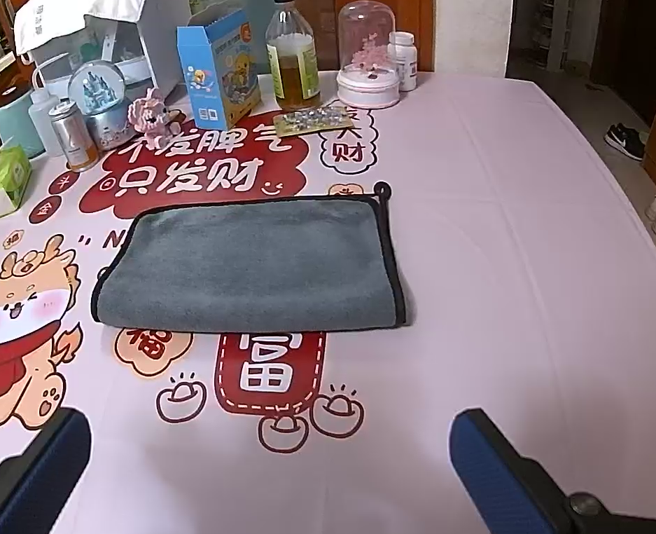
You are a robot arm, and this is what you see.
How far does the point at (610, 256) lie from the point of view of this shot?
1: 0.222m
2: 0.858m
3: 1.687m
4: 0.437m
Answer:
4
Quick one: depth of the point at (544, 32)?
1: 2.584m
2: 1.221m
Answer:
1
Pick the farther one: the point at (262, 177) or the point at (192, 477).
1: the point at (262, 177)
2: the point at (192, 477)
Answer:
1
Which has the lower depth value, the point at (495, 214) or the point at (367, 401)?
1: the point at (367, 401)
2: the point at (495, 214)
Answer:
1
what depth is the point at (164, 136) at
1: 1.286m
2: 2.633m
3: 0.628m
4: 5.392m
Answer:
3
